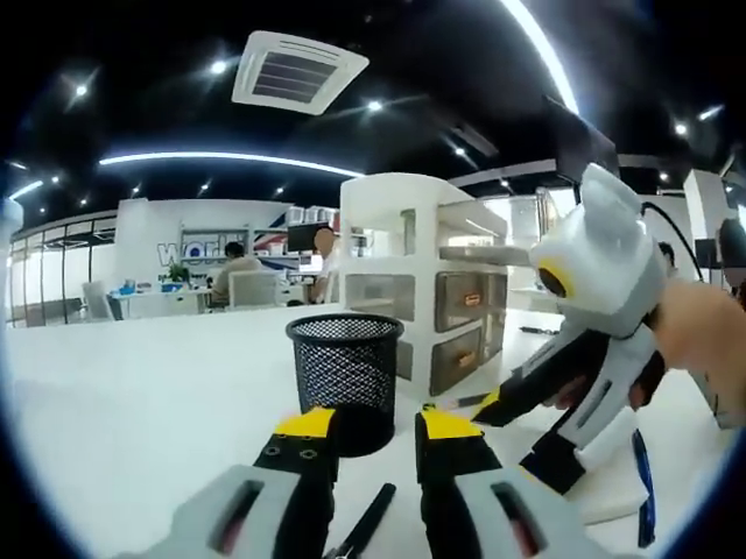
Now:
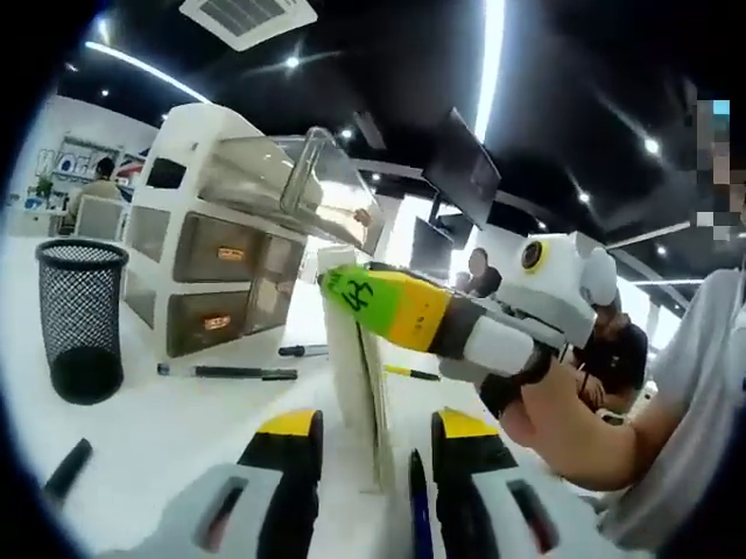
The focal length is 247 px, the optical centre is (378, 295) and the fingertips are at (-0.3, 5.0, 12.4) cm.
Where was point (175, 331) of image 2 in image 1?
[436, 374]
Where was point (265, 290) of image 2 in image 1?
[489, 323]
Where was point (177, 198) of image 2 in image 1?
[417, 262]
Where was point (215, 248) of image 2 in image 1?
[462, 298]
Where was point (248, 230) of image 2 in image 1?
[475, 275]
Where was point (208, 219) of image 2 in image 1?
[453, 275]
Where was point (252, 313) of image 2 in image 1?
[483, 346]
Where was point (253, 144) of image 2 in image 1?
[468, 205]
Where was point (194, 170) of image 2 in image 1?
[427, 236]
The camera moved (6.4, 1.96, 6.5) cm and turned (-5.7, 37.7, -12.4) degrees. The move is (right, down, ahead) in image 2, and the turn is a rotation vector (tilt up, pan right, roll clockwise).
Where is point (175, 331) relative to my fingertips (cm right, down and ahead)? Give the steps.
In image 1: (436, 374)
Lens distortion: too large to triangulate
Depth ≈ 16.0 cm
Right of the camera ≈ -17.7 cm
Down from the camera ≈ 3.1 cm
Offset = (right, down, depth) − fingertips = (-17.7, 3.1, 16.0) − (-0.3, 5.0, 12.4) = (-17.4, -1.9, 3.6) cm
If I closed now, would that point be between the fingertips? no
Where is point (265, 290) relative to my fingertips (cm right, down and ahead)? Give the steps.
In image 1: (489, 323)
Lens distortion: too large to triangulate
Depth ≈ 29.3 cm
Right of the camera ≈ -14.5 cm
Down from the camera ≈ -0.6 cm
Offset = (right, down, depth) − fingertips = (-14.5, -0.6, 29.3) − (-0.3, 5.0, 12.4) = (-14.2, -5.6, 16.9) cm
If I closed now, would that point be between the fingertips? no
